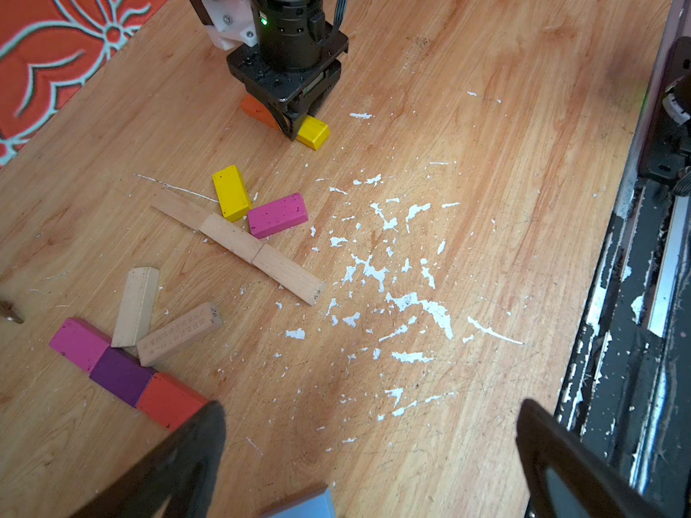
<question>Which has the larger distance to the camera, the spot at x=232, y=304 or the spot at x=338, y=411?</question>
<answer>The spot at x=232, y=304.</answer>
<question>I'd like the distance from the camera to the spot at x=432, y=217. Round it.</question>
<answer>Approx. 0.30 m.</answer>
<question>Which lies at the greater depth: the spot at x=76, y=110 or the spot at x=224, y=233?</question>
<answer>The spot at x=76, y=110.</answer>
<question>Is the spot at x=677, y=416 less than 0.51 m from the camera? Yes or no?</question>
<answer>Yes.</answer>
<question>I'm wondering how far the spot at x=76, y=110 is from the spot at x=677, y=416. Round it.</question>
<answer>Approx. 0.77 m.</answer>
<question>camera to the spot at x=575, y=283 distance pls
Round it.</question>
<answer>Approx. 0.26 m.</answer>
